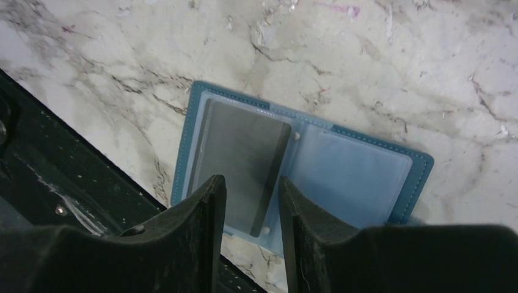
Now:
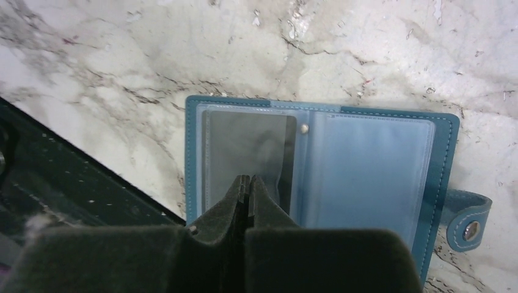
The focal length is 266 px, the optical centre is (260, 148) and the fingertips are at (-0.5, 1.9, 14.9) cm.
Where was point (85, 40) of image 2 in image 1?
[81, 30]
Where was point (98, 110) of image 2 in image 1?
[89, 94]
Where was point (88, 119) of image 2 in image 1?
[80, 102]
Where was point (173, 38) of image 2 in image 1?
[157, 35]
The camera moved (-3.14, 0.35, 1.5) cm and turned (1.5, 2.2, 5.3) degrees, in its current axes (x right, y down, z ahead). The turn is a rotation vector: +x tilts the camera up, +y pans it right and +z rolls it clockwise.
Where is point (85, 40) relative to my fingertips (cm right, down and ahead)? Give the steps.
Match in image 1: (81, 30)
Lens distortion: small
Without the rotation = (81, 30) rotated by (-1.5, -2.2, -5.3) degrees = (58, 53)
Shift in x = 58 − 85 = -27 px
Pixels from centre = 58 − 260 = -202 px
Depth = (focal length × move right − pixels from centre × move ahead) ÷ shift = (266 × (-3.14) − (-202) × 1.5) ÷ (-27) = (-835.24 − (-303)) ÷ (-27) = -532.24 ÷ (-27) = 19.7 cm
Right of the camera ≈ -13.2 cm
Down from the camera ≈ -8.1 cm
Offset = (right, down, depth) − fingertips = (-13.2, -8.1, 19.7) − (-0.5, 1.9, 14.9) = (-12.7, -10.0, 4.8) cm
Would the fingertips close on that exact spot? no
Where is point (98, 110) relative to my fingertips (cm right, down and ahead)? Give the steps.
Match in image 1: (89, 94)
Lens distortion: small
Without the rotation = (89, 94) rotated by (-1.5, -2.2, -5.3) degrees = (71, 117)
Shift in x = 71 − 98 = -27 px
Pixels from centre = 71 − 260 = -189 px
Depth = (focal length × move right − pixels from centre × move ahead) ÷ shift = (266 × (-3.14) − (-189) × 1.5) ÷ (-27) = (-835.24 − (-283.5)) ÷ (-27) = -551.74 ÷ (-27) = 20.4 cm
Right of the camera ≈ -12.6 cm
Down from the camera ≈ -2.9 cm
Offset = (right, down, depth) − fingertips = (-12.6, -2.9, 20.4) − (-0.5, 1.9, 14.9) = (-12.1, -4.8, 5.5) cm
Would the fingertips close on that exact spot? no
